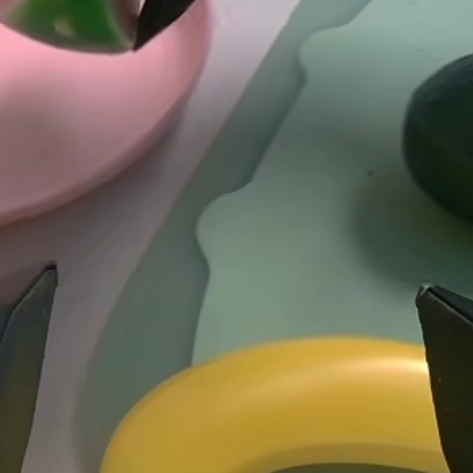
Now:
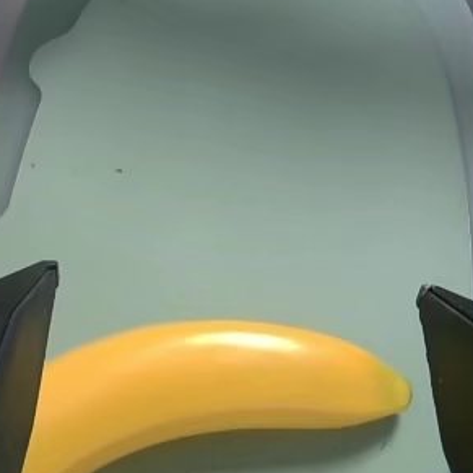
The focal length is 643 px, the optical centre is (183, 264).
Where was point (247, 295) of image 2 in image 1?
out of view
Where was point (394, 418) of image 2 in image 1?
out of view
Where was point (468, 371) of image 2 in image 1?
on the gripper
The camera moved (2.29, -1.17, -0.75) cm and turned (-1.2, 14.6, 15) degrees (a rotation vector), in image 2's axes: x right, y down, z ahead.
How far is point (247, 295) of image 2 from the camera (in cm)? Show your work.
Match in image 1: out of view, so can't triangulate
Depth ≈ 23.8 cm
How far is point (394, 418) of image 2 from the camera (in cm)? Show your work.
Match in image 1: out of view, so can't triangulate
Depth ≈ 21.3 cm
